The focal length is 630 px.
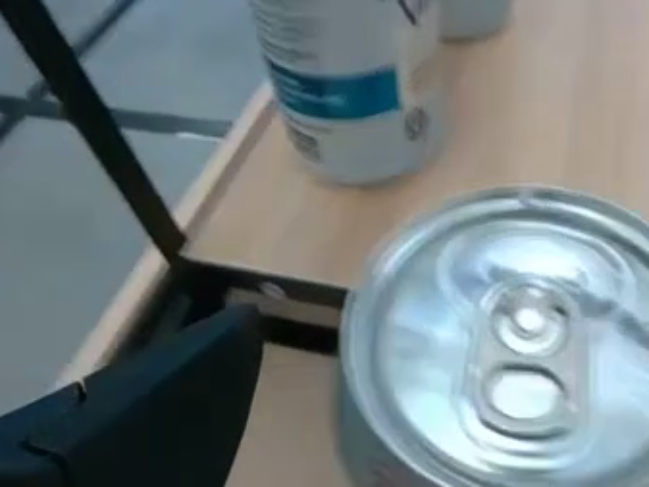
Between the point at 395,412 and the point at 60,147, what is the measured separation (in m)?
1.725

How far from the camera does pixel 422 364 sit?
0.325ft

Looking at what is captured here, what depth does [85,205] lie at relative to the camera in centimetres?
151.7

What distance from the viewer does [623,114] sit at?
0.242 m

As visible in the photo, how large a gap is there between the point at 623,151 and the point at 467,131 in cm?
6.3

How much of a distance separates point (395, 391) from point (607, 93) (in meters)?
0.210

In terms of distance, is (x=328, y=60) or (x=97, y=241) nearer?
(x=328, y=60)

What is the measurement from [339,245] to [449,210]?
118mm

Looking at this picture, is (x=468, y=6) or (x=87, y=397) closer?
(x=87, y=397)

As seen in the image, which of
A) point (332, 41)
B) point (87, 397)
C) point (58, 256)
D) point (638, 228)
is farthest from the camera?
point (58, 256)

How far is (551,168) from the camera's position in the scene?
0.755ft

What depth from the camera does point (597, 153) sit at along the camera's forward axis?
231 millimetres

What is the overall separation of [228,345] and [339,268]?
0.417 feet

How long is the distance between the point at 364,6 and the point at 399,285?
115 millimetres

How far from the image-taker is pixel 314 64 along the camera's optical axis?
0.693 ft

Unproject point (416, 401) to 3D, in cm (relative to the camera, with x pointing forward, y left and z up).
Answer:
(9.5, -1.4, -2.4)

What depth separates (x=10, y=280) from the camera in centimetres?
139.6

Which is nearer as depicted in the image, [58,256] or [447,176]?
[447,176]

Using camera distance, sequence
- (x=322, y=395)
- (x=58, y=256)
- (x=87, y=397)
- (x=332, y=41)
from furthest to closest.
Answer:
(x=58, y=256)
(x=322, y=395)
(x=332, y=41)
(x=87, y=397)

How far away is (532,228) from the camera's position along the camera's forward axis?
108 mm

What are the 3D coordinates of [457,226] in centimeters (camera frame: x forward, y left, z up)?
(11.1, -2.4, 0.3)

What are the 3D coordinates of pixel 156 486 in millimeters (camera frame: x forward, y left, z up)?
(80, 20, -29)

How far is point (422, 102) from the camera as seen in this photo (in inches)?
8.78
